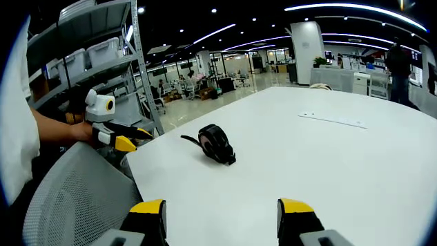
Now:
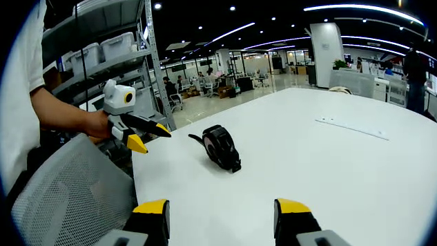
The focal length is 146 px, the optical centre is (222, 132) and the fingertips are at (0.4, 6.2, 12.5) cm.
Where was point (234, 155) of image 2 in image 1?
[228, 150]
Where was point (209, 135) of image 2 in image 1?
[205, 133]
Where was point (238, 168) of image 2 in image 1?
[233, 161]
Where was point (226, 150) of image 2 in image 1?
[221, 146]
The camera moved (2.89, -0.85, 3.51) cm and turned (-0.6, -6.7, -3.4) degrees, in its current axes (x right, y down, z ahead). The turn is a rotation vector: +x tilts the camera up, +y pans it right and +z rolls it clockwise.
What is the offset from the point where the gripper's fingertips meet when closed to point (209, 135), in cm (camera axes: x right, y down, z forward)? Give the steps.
Same point in image 1: (205, 133)
Lens distortion: small
Without the rotation = (205, 133) rotated by (0.6, 6.7, 3.4) degrees = (222, 131)
Parallax in x = 222 - 209 = 13 px
Pixels from centre = 222 - 222 = 0 px
Depth = (focal length · move right - pixels from centre · move ahead) / parallax = (146 · 2.89 - 0 · 3.51) / 13 = (421.94 - 0) / 13 = 421.94 / 13 = 32.5 cm
Right of the camera = (x - centre x) · depth / focal length = (209 - 222) · 32.5 / 146 = -2.9 cm
Down from the camera = (y - centre y) · depth / focal length = (135 - 132) · 32.5 / 146 = 0.7 cm
Offset = (right, down, depth) - fingertips = (-2.9, 0.7, 32.5) - (0.4, 6.2, 12.5) = (-3.3, -5.5, 20.0) cm
Would the fingertips close on that exact spot? no
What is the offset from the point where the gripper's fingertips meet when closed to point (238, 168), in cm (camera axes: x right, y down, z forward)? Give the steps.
Same point in image 1: (233, 161)
Lens distortion: small
Without the rotation = (233, 161) rotated by (0.6, 6.7, 3.4) degrees = (249, 161)
Parallax in x = 249 - 238 = 11 px
Pixels from centre = 249 - 222 = 27 px
Depth = (focal length · move right - pixels from centre · move ahead) / parallax = (146 · 2.89 - 27 · 3.51) / 11 = (421.94 - 94.77) / 11 = 327.17 / 11 = 29.7 cm
Right of the camera ≈ 3.3 cm
Down from the camera ≈ 7.5 cm
Offset = (right, down, depth) - fingertips = (3.3, 7.5, 29.7) - (0.4, 6.2, 12.5) = (2.9, 1.3, 17.2) cm
Would the fingertips close on that exact spot? no
